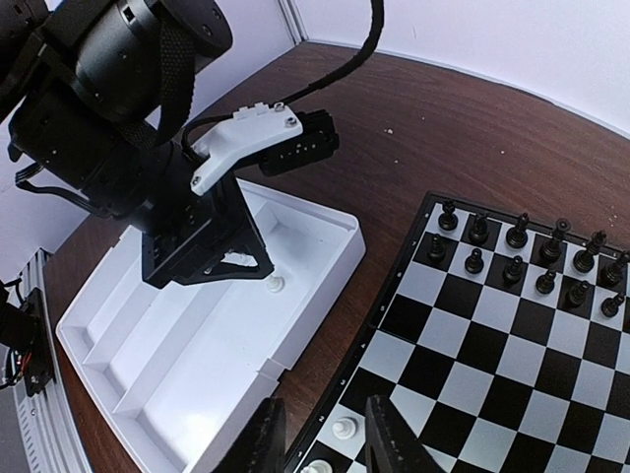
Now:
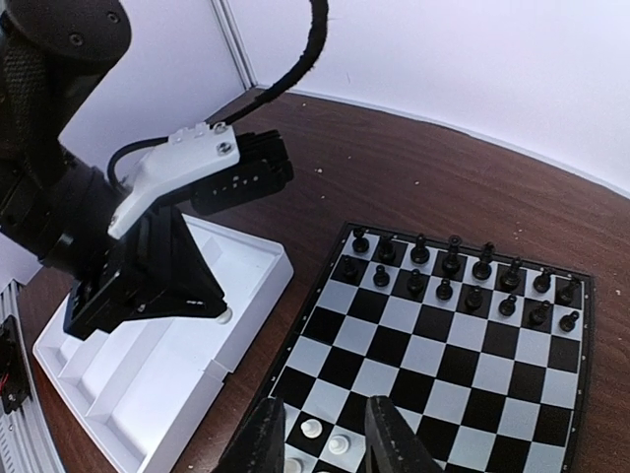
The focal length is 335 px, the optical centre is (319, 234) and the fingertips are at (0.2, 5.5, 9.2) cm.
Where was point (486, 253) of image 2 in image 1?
[596, 243]
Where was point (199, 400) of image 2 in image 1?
[250, 404]
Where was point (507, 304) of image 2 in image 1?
[612, 303]
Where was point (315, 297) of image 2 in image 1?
[395, 282]
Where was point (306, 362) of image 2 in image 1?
[383, 363]
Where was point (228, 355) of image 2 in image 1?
[288, 351]
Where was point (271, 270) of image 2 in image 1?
[344, 247]
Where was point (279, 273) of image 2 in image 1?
[352, 251]
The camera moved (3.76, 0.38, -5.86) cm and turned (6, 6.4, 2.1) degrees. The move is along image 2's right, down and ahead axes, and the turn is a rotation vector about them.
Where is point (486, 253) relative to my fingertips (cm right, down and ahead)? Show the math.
Match in image 1: (596, 243)
Lens distortion: too large to triangulate
Estimated depth ≈ 26.8 cm
Right of the camera ≈ 14.6 cm
Down from the camera ≈ 1.7 cm
From the fingertips = (right, down, depth) - fingertips = (14.6, 1.7, 26.8) - (0.2, 5.5, 9.2) = (14.4, -3.8, 17.6) cm
Between the fingers? no
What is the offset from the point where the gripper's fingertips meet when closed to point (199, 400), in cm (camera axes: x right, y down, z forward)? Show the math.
Match in image 1: (250, 404)
Lens distortion: too large to triangulate
Estimated depth ≈ 26.7 cm
Right of the camera ≈ -11.0 cm
Down from the camera ≈ 15.2 cm
From the fingertips = (right, down, depth) - fingertips = (-11.0, 15.2, 26.7) - (0.2, 5.5, 9.2) = (-11.2, 9.7, 17.5) cm
Between the fingers? no
